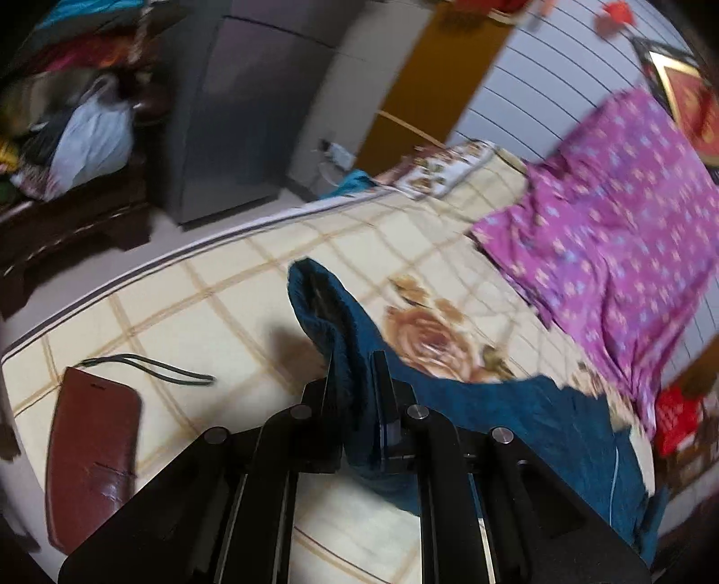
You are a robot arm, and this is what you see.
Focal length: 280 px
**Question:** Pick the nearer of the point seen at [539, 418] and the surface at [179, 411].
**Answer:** the surface at [179, 411]

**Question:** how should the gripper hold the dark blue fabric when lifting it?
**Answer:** pinch firmly, lift slowly, avoid snagging

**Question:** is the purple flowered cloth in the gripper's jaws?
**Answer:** no

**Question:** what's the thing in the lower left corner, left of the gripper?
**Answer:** brown leather-look case with wrist strap

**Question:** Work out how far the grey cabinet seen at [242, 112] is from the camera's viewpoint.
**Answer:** 75.3 cm

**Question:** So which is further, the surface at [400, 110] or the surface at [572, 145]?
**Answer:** the surface at [400, 110]

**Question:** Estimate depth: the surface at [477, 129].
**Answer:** 91.2 cm

